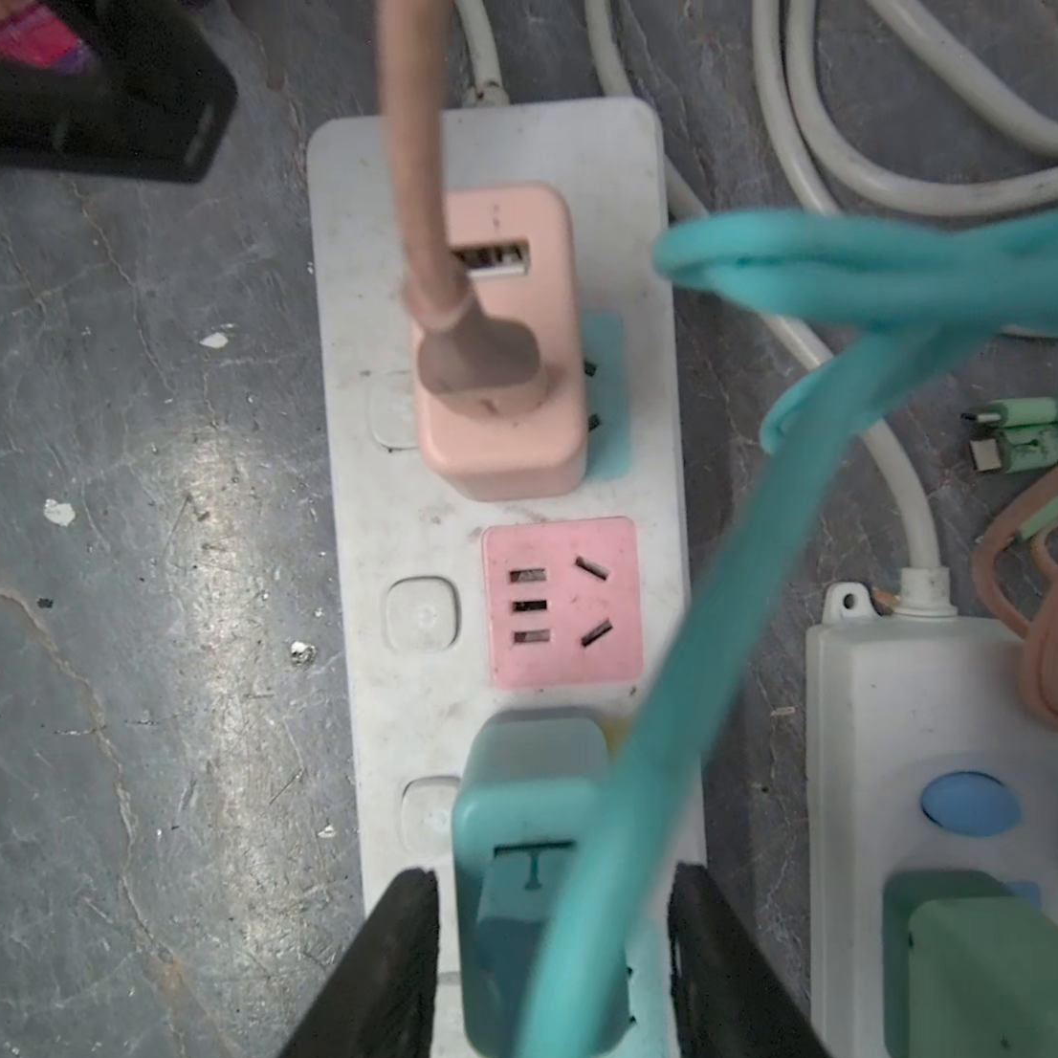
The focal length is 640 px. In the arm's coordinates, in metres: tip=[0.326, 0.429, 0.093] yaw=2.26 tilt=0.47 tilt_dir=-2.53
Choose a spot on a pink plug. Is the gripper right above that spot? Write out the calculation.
Pink plug: at (505, 456)
Going straight down, the gripper lands at: (548, 758)
Error right in the image ≈ -0.009 m
Error up in the image ≈ 0.066 m
Image right, in the arm's axes = (cos(yaw), sin(yaw)) = (cos(2.26), sin(2.26)) = (-0.636, 0.772)
Image up, in the arm's axes = (-sin(yaw), cos(yaw)) = (-0.772, -0.636)
Move = error right * image right + error up * image up = -0.009 * (-0.636, 0.772) + 0.066 * (-0.772, -0.636) = (-0.045, -0.049) m
New position = tip + move = (0.326, 0.429) + (-0.045, -0.049) = (0.281, 0.380) m
Distance to move = sqrt((-0.045)^2 + (-0.049)^2) = 0.067 m
Lined up (within 0.02 m)? 0.067 >= 0.02, so no
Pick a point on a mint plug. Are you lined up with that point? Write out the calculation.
Mint plug: at (1023, 1032)
Going straight down, the gripper lands at: (548, 758)
Error right in the image ≈ 0.075 m
Error up in the image ≈ -0.019 m
Image right, in the arm's axes = (cos(yaw), sin(yaw)) = (cos(2.26), sin(2.26)) = (-0.636, 0.772)
Image up, in the arm's axes = (-sin(yaw), cos(yaw)) = (-0.772, -0.636)
Move = error right * image right + error up * image up = 0.075 * (-0.636, 0.772) + (-0.019) * (-0.772, -0.636) = (-0.033, 0.070) m
New position = tip + move = (0.326, 0.429) + (-0.033, 0.070) = (0.293, 0.499) m
Distance to move = sqrt((-0.033)^2 + 0.070^2) = 0.077 m
Lined up (within 0.02 m)? 0.077 >= 0.02, so no
